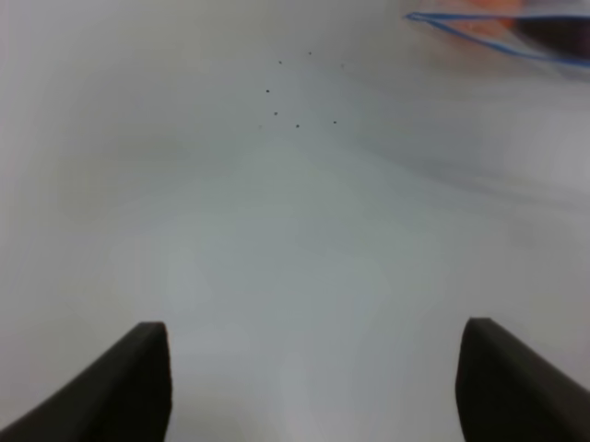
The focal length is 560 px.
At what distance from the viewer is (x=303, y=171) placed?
47.2 cm

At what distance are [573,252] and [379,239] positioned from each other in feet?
0.499

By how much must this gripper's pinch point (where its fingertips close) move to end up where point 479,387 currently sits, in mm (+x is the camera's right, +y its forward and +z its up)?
(32, -13, -2)

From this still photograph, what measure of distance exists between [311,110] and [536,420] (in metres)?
0.430

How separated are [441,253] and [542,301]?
0.265 feet

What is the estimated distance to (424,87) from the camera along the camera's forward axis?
1.673 ft

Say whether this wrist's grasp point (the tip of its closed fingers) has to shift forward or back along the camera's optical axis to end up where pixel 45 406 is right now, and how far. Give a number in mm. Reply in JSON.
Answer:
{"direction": "back", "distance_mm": 38}

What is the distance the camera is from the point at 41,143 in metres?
0.477

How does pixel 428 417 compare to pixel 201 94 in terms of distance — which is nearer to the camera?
pixel 428 417

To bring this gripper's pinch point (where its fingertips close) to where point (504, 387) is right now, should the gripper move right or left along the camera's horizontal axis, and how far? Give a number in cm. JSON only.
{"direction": "right", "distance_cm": 3.3}

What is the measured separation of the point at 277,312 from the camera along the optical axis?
1.355 feet

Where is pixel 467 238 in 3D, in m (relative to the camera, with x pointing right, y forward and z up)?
(0.133, 0.447, -0.012)

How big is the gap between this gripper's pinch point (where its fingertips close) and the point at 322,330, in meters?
0.289

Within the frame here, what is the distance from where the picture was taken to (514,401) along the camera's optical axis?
0.096m

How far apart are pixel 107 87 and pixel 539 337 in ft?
1.352

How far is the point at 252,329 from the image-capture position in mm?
407

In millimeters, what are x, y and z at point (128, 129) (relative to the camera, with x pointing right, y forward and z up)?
(-148, 486, 82)

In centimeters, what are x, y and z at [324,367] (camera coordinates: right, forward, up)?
(1.7, 39.7, -10.2)

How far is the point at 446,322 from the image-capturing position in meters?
0.414

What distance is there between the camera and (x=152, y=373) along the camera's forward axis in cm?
11.0

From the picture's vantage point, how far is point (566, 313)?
41.9 cm

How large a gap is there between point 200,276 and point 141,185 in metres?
0.098

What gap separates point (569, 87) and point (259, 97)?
0.927 feet
